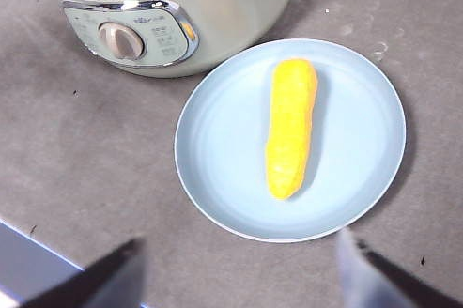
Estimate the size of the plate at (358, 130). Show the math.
Physical span ≈ 20.1 cm
Endpoints: (175, 140), (405, 140)
Span in pixels = 405 − 175 = 230 px
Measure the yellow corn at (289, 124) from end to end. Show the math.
Physical span ≈ 12.7 cm
Endpoints: (281, 198), (297, 59)
Span in pixels = √((297 − 281)² + (198 − 59)²) = 140 px
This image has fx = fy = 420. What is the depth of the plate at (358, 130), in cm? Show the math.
Distance from the camera = focal length × physical span / span in pixels = 420 × 20.1 / 230 = 36.7 cm
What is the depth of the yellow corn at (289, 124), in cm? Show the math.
Distance from the camera = focal length × physical span / span in pixels = 420 × 12.7 / 140 = 38.1 cm
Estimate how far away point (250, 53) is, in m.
0.415
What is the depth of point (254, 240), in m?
0.354
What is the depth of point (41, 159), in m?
0.441
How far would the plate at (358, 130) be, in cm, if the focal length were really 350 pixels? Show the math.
Distance from the camera = focal length × physical span / span in pixels = 350 × 20.1 / 230 = 30.6 cm
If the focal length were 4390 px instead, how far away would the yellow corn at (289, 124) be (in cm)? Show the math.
Distance from the camera = focal length × physical span / span in pixels = 4390 × 12.7 / 140 = 398.2 cm
